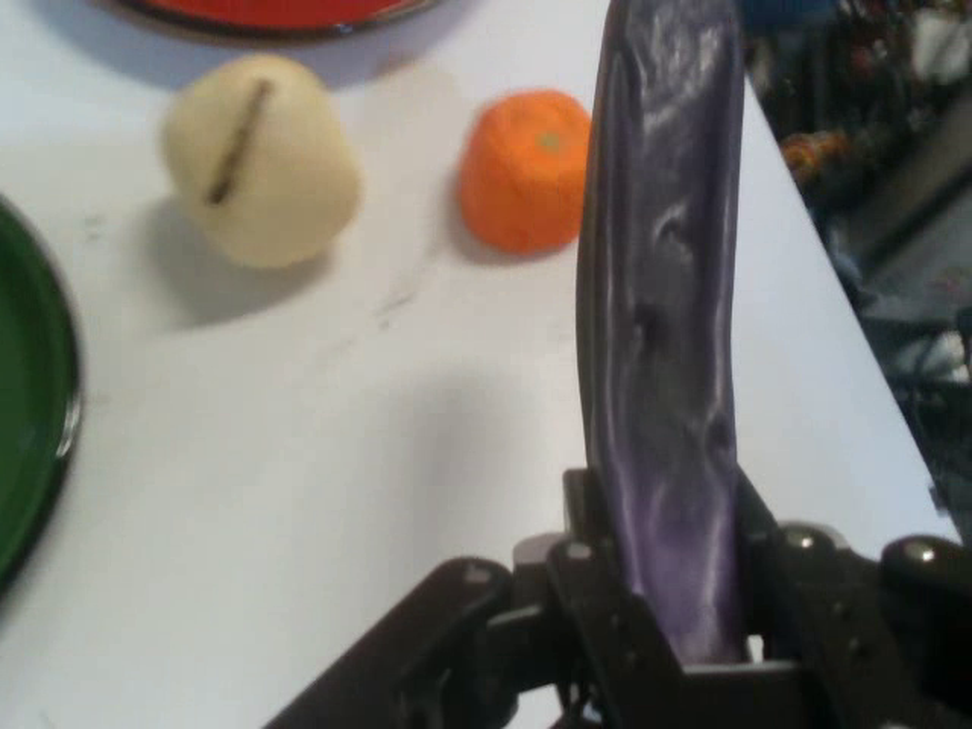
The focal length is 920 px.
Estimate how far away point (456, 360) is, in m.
0.379
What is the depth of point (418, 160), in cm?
41.1
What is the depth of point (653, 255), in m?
0.171
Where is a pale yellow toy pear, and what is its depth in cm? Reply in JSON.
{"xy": [261, 160], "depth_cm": 31.5}
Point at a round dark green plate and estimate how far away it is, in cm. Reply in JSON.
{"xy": [35, 412], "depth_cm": 33.3}
